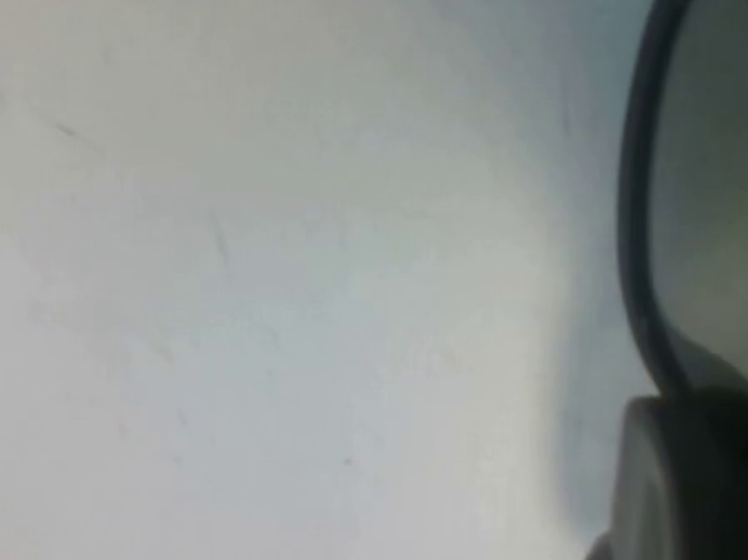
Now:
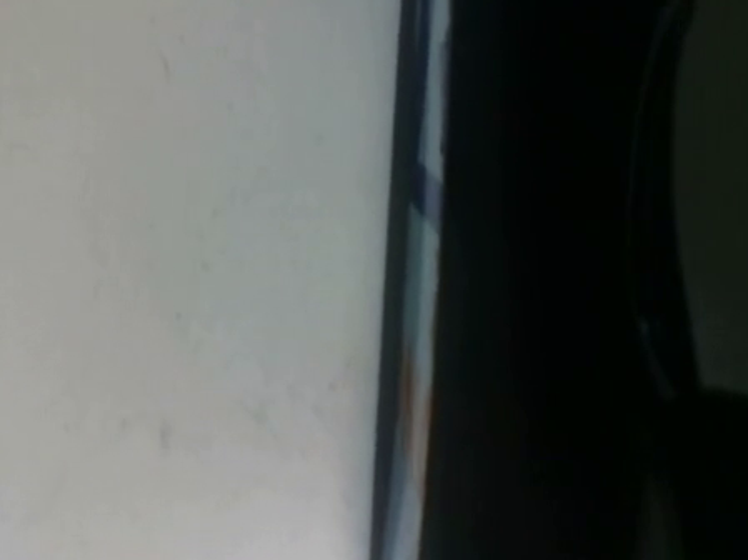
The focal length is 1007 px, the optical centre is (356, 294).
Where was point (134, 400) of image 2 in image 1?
out of view
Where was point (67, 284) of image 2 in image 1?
out of view
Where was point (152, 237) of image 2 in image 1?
out of view
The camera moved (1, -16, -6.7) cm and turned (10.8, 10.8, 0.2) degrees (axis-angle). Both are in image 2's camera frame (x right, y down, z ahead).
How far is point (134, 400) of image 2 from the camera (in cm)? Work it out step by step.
Match in image 1: out of view, so can't triangulate
Depth by eye: about 17.5 cm
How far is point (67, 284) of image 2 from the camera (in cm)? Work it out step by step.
Match in image 1: out of view, so can't triangulate
Depth by eye: about 17.1 cm
